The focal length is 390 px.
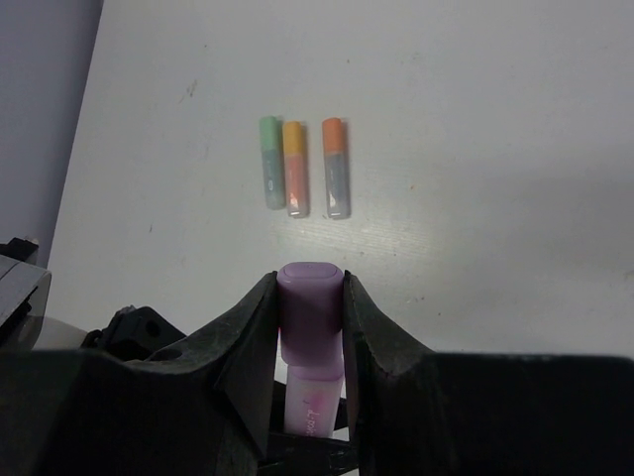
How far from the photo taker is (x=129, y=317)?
0.564ft

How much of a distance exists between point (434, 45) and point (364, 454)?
0.460 m

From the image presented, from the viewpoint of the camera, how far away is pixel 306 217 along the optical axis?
0.473 meters

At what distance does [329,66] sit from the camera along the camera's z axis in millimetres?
486

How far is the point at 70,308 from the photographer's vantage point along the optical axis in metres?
0.618

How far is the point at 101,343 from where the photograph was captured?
0.163 meters

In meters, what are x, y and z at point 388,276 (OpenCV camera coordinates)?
(0.069, 0.043, 0.425)

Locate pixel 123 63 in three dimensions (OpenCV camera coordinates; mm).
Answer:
(-336, -286, 642)

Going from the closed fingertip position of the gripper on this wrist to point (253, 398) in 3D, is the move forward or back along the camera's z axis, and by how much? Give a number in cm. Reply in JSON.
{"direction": "back", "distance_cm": 5.9}

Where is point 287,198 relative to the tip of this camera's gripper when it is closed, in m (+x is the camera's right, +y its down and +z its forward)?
(-0.040, -0.064, 0.327)

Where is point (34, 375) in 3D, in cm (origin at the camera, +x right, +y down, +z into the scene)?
(-2.5, 1.2, 3.3)

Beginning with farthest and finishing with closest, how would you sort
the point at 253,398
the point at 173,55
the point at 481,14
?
the point at 173,55, the point at 481,14, the point at 253,398

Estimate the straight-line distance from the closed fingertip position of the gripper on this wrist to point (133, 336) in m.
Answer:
0.080

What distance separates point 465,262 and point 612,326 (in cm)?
13.6

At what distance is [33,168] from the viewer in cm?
64.5

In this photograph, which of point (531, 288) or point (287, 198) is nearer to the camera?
point (531, 288)

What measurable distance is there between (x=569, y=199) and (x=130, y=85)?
0.643 m

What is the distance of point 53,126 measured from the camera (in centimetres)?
66.7

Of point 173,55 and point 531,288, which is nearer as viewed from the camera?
point 531,288

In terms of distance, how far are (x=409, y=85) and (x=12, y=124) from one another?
61.6cm

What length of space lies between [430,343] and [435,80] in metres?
0.285

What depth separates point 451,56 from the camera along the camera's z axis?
1.400 ft

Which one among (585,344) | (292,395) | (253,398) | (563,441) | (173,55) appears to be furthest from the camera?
(173,55)

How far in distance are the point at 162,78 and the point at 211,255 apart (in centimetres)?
29.8

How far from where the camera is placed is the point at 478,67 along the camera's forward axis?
41.3 centimetres

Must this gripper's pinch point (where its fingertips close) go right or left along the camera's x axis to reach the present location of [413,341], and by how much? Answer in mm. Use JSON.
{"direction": "right", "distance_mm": 25}

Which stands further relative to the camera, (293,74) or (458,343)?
(293,74)
